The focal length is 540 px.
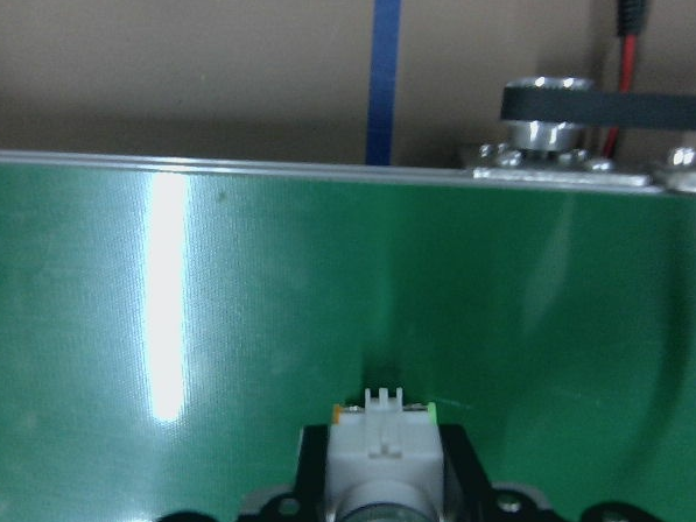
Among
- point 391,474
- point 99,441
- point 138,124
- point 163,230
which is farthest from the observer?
point 138,124

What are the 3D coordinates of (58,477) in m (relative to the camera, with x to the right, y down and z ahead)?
(-0.105, 0.079, 0.196)

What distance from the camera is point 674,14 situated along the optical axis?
0.631 feet

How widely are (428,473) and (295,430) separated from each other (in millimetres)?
55

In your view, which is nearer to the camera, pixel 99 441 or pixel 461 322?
pixel 461 322

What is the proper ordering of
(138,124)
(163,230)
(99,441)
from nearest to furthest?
(163,230), (99,441), (138,124)

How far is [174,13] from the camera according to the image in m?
0.211

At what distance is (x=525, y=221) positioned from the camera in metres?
0.154

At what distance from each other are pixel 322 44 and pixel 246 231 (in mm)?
91

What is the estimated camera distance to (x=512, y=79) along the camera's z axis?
205 millimetres

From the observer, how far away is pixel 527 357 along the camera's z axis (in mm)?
167

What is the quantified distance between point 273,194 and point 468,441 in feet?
0.290

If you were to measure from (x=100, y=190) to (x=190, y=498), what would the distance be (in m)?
0.112

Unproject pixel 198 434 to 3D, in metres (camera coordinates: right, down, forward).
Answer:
(-0.051, 0.059, 0.185)

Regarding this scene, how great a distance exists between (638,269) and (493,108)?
0.086 m

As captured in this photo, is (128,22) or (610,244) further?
(128,22)

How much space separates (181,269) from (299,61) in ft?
0.322

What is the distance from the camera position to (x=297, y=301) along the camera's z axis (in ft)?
0.549

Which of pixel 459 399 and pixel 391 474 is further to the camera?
pixel 459 399

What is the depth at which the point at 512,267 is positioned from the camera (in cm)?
15.8

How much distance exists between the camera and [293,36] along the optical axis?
8.23 inches

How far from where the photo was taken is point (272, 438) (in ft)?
0.599

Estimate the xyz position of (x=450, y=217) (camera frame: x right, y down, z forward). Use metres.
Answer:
(0.029, -0.013, 0.155)
